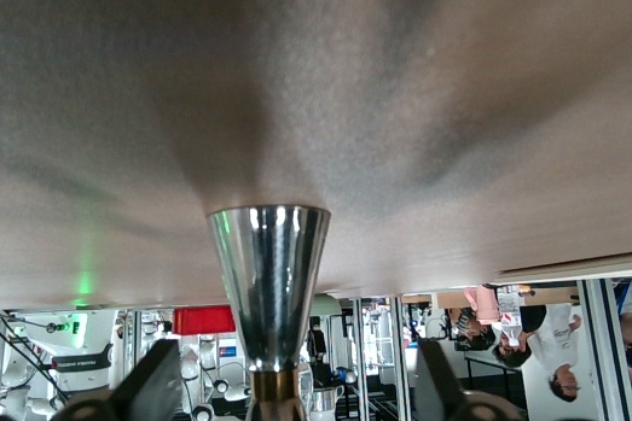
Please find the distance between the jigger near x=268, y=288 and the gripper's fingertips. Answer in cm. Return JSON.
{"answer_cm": 4.1}
